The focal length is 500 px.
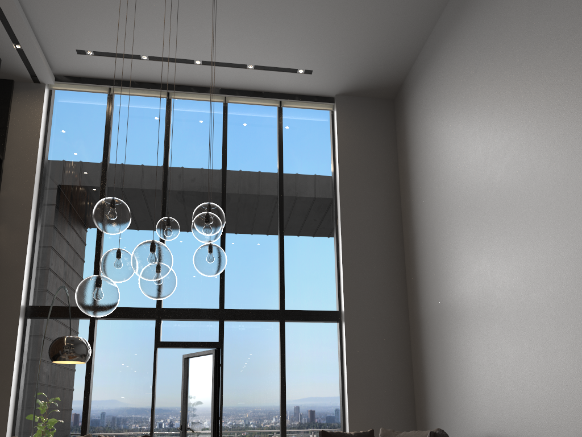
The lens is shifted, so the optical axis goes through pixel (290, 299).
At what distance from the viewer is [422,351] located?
6682 mm

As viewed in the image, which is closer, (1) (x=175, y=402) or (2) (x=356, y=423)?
(2) (x=356, y=423)

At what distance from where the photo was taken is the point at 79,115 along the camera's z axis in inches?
292

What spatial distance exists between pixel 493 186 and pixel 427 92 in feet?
7.67

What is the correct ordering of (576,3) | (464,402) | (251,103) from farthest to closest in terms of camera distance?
1. (251,103)
2. (464,402)
3. (576,3)

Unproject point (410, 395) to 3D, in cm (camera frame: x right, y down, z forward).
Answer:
(166, 133, 689)

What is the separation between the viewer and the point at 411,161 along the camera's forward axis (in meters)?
7.17

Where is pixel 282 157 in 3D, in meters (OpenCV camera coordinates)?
(-0.14, -2.18, 7.63)

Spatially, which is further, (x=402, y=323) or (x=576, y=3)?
(x=402, y=323)

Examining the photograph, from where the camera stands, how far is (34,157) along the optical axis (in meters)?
6.89

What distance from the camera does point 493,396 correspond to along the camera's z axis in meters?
4.93

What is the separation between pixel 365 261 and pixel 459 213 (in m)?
1.82

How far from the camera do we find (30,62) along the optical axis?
6732mm

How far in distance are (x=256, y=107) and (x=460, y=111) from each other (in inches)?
134

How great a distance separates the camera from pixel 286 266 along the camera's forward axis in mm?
7350

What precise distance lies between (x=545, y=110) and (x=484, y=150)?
0.99 m

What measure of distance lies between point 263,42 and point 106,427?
552cm

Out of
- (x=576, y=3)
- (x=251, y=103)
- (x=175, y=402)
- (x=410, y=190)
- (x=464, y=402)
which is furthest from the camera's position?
(x=175, y=402)

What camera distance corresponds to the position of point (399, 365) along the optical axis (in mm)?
6975

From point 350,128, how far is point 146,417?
5211 millimetres

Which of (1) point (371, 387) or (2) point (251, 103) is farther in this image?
(2) point (251, 103)

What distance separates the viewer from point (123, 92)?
7438 millimetres

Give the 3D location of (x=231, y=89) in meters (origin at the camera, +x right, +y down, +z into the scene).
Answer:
(-0.92, -3.23, 7.66)
